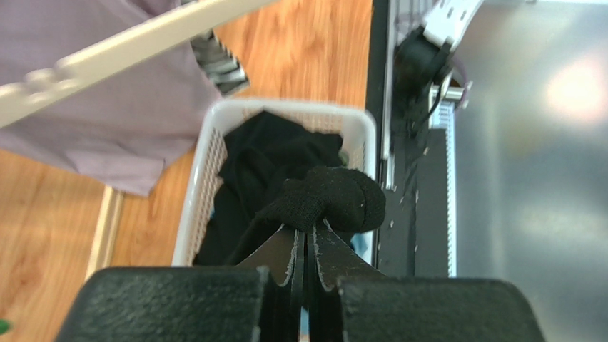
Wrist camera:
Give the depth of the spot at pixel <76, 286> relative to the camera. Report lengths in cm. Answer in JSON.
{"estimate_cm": 51.3}
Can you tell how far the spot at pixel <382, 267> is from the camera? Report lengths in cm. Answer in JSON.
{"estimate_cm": 51.0}
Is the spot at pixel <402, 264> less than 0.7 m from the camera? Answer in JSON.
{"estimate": true}
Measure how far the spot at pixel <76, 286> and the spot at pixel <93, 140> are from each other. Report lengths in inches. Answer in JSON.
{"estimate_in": 9.9}
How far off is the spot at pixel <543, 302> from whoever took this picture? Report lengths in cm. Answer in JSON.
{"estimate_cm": 48.5}
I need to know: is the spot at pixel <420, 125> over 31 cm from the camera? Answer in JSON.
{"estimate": true}
